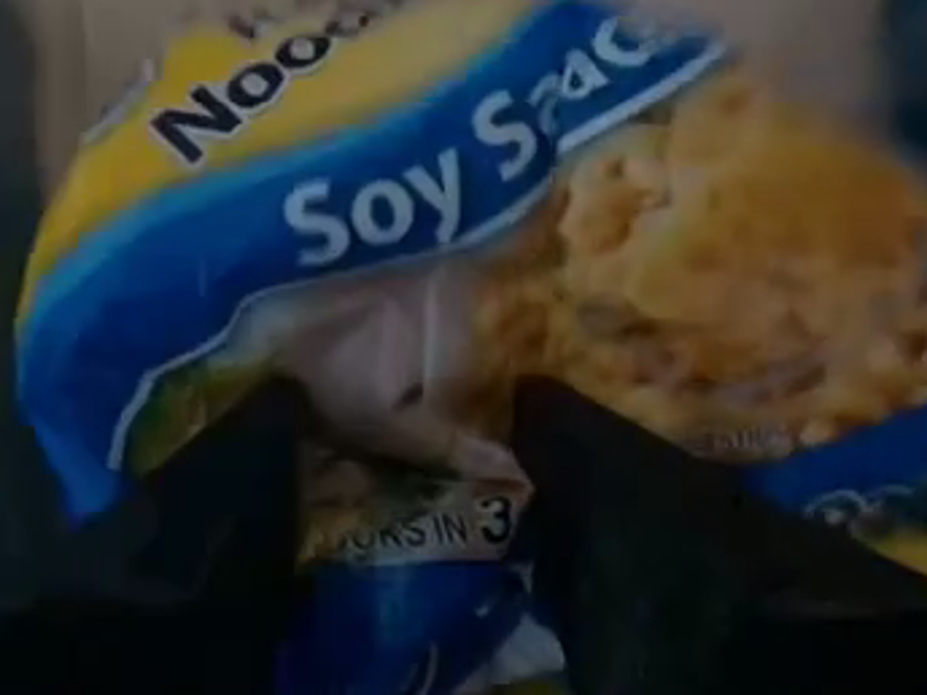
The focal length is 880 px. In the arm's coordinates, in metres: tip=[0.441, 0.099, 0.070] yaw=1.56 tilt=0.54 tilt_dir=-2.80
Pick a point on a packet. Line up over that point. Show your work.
Packet: pixel (424, 197)
Going straight down, the gripper lands at: (423, 425)
Gap right in the image ≈ 0.003 m
Gap up in the image ≈ 0.025 m
Image right, in the arm's axes = (cos(yaw), sin(yaw)) = (cos(1.56), sin(1.56)) = (0.011, 1.000)
Image up, in the arm's axes = (-sin(yaw), cos(yaw)) = (-1.000, 0.011)
Move = gap right · image right + gap up · image up = 0.003 · (0.011, 1.000) + 0.025 · (-1.000, 0.011) = (-0.025, 0.003) m
New position = tip + move = (0.441, 0.099) + (-0.025, 0.003) = (0.416, 0.102) m
Length of the move = √((-0.025)² + 0.003²) = 0.025 m
Already lined up (within 0.02 m)? 0.025 ≥ 0.02, so no
